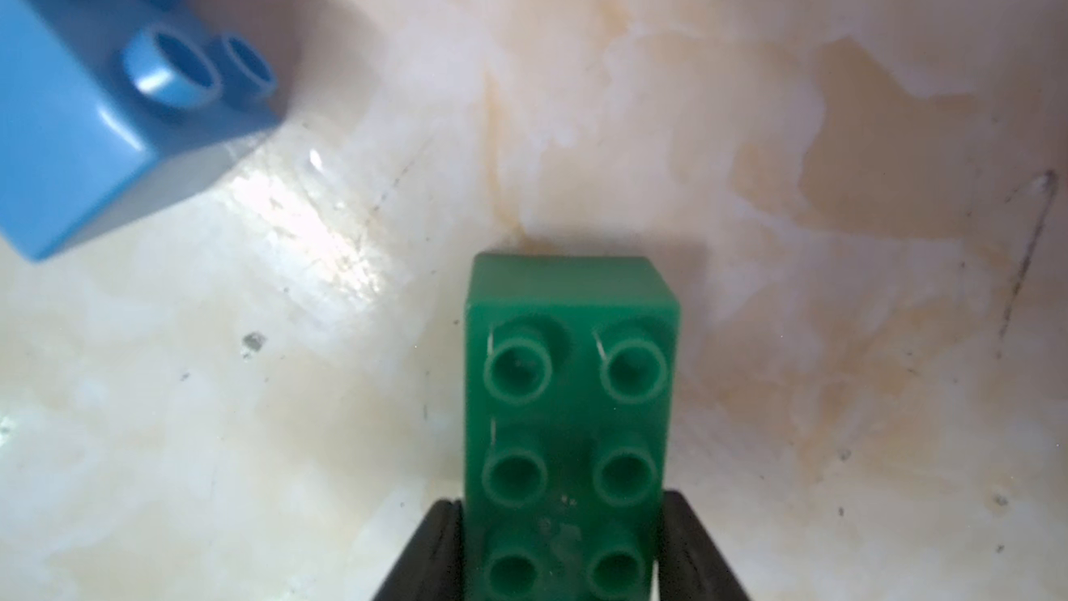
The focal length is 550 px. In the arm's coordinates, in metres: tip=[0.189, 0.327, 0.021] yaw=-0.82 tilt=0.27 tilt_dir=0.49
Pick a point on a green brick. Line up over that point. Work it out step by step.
Green brick: at (568, 322)
Spot straight below the gripper: (562, 532)
Gap right in the picture ≈ 0.000 m
Gap up in the picture ≈ 0.040 m
Picture right, in the arm's axes = (cos(yaw), sin(yaw)) = (cos(-0.82), sin(-0.82)) = (0.682, -0.731)
Picture up, in the arm's axes = (-sin(yaw), cos(yaw)) = (0.731, 0.682)
Move = gap right * picture right + gap up * picture up = 0.000 * (0.682, -0.731) + 0.040 * (0.731, 0.682) = (0.029, 0.027) m
New position = tip + move = (0.189, 0.327) + (0.029, 0.027) = (0.218, 0.354) m
Length of the move = sqrt(0.029^2 + 0.027^2) = 0.040 m
Lined up before moving (within 0.02 m)? 0.040 >= 0.02, so no
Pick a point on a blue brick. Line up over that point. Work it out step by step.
Blue brick: at (34, 59)
Spot straight below the gripper: (562, 532)
Gap right in the picture ≈ -0.055 m
Gap up in the picture ≈ 0.073 m
Picture right, in the arm's axes = (cos(yaw), sin(yaw)) = (cos(-0.82), sin(-0.82)) = (0.682, -0.731)
Picture up, in the arm's axes = (-sin(yaw), cos(yaw)) = (0.731, 0.682)
Move = gap right * picture right + gap up * picture up = -0.055 * (0.682, -0.731) + 0.073 * (0.731, 0.682) = (0.016, 0.090) m
New position = tip + move = (0.189, 0.327) + (0.016, 0.090) = (0.205, 0.417) m
Length of the move = sqrt(0.016^2 + 0.090^2) = 0.091 m
Lined up before moving (within 0.02 m)? 0.091 >= 0.02, so no
